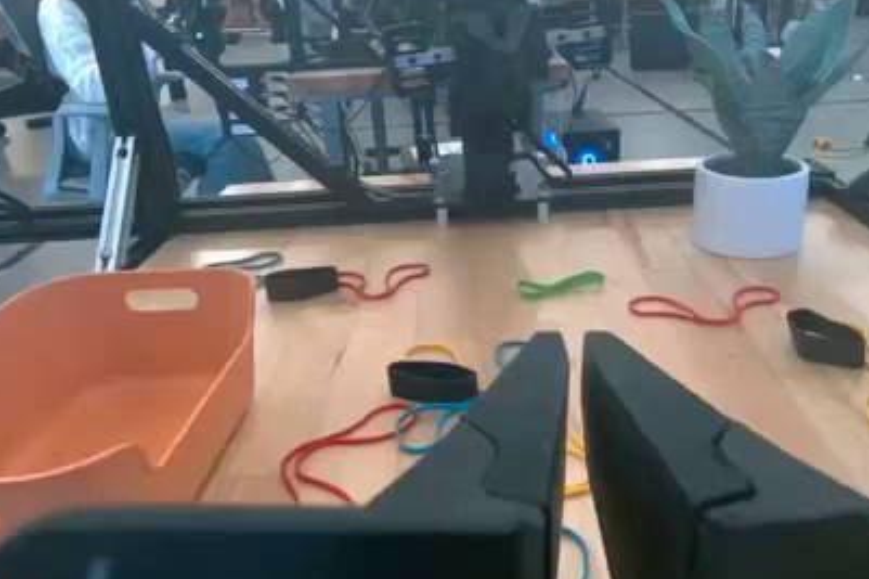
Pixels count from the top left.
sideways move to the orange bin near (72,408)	27.9 centimeters left
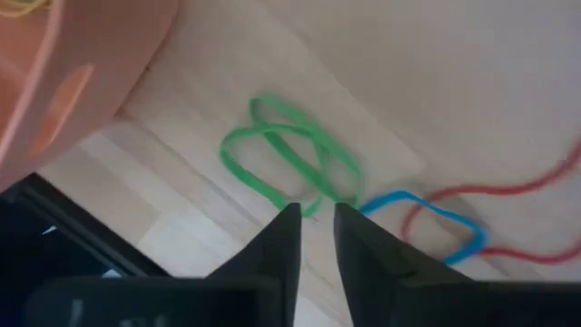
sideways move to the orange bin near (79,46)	7.0 centimeters left
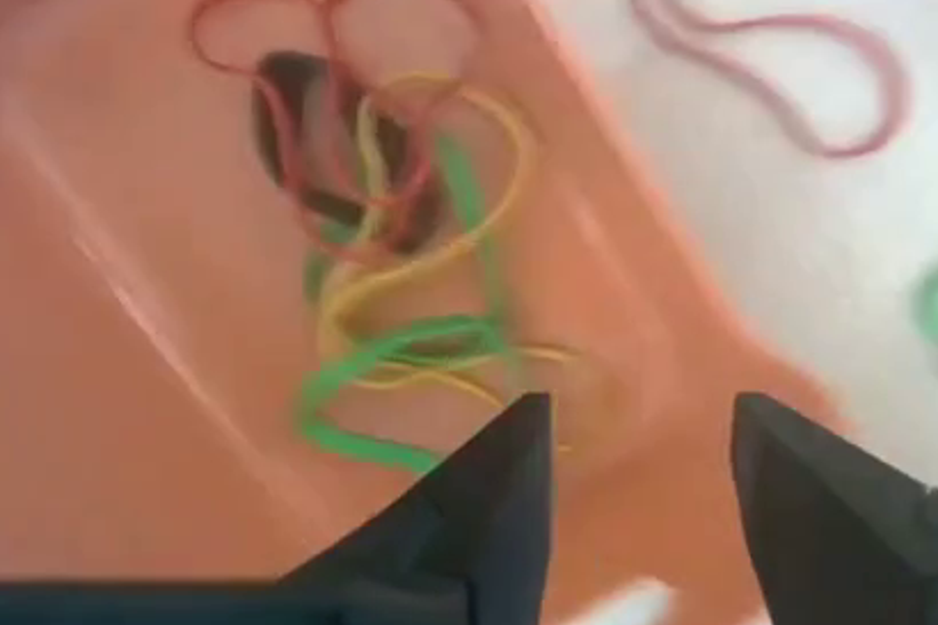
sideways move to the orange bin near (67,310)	12.9 centimeters left
